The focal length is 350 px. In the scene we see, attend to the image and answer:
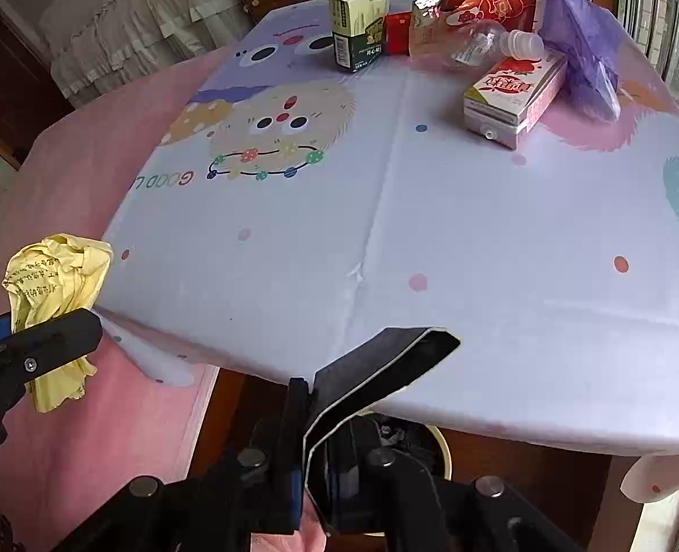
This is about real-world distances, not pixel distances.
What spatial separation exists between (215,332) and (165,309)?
0.07 metres

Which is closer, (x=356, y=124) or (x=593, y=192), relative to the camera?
(x=593, y=192)

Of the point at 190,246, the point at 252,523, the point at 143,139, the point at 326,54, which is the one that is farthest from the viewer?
the point at 143,139

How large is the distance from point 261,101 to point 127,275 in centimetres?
26.5

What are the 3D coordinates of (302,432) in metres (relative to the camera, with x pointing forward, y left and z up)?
(0.086, 0.009, -0.041)

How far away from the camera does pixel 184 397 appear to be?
57.8cm

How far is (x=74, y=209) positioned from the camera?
0.73 m

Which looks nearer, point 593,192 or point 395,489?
point 395,489

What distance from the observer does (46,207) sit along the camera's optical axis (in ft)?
2.73

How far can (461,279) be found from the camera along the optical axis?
0.741 feet

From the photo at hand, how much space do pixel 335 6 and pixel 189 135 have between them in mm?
251

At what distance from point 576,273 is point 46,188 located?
1.44 metres

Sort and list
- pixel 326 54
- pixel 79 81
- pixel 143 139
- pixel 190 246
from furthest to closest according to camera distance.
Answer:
pixel 79 81, pixel 143 139, pixel 326 54, pixel 190 246

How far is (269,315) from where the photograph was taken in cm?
25.4

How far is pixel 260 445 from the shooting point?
83 mm

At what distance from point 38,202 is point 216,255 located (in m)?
1.14

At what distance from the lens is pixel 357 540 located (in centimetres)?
70.0

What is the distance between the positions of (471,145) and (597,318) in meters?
0.17

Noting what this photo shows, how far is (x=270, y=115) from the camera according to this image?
1.230ft

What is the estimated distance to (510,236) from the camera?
228 mm

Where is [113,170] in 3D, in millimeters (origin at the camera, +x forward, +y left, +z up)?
(738, 568, 277)

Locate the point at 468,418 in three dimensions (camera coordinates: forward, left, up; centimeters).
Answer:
(18.9, -7.8, -8.4)

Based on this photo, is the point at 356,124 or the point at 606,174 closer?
the point at 606,174
